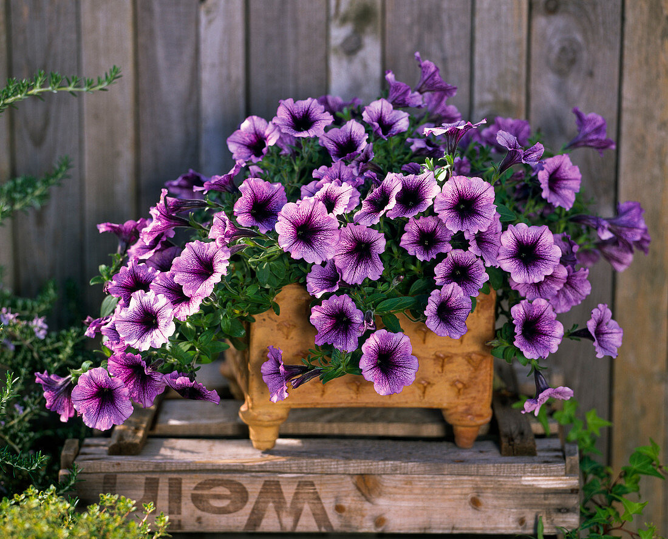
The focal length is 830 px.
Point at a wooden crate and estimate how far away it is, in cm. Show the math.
Pixel: (331, 474)
Edge pixels: (62, 463), (579, 487)
Size in pixels = √((579 - 62)² + (487 - 463)²) = 518 px
Real size ≈ 53.6 cm
Depth = focal length · real size / size in pixels = 830 · 53.6 / 518 = 85.9 cm
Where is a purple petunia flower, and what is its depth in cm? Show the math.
Pixel: (388, 361)
Edge pixels: (380, 329), (396, 393)
Size in pixels = √((396 - 380)² + (393 - 329)²) = 66 px
Real size ≈ 6.1 cm
Depth = focal length · real size / size in pixels = 830 · 6.1 / 66 = 76.7 cm
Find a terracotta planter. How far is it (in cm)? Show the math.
Pixel: (432, 386)
Edge pixels: (227, 368), (492, 372)
Size in pixels = √((492 - 227)² + (372 - 368)²) = 265 px
Real size ≈ 27.0 cm
Depth = focal length · real size / size in pixels = 830 · 27.0 / 265 = 84.6 cm
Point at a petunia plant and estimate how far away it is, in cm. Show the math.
Pixel: (353, 250)
Edge pixels: (40, 376), (634, 203)
Size in pixels = √((634 - 40)² + (376 - 203)²) = 619 px
Real size ≈ 60.4 cm
Depth = focal length · real size / size in pixels = 830 · 60.4 / 619 = 81.0 cm
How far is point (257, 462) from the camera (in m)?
0.858
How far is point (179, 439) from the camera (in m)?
0.909
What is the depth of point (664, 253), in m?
1.082
